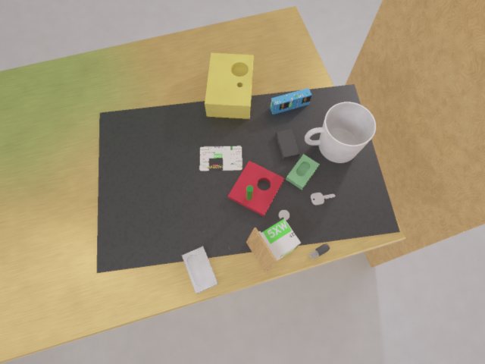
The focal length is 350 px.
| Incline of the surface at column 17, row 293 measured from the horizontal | 0 degrees |
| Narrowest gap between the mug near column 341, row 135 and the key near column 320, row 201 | 7.0 centimetres |
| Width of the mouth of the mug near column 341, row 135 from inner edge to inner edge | 9.0 centimetres |
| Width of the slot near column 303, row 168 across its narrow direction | 1.9 centimetres |
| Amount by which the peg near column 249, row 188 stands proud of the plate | 4.9 centimetres |
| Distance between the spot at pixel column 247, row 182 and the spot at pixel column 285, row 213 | 9.5 centimetres |
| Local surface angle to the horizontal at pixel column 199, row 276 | 1 degree |
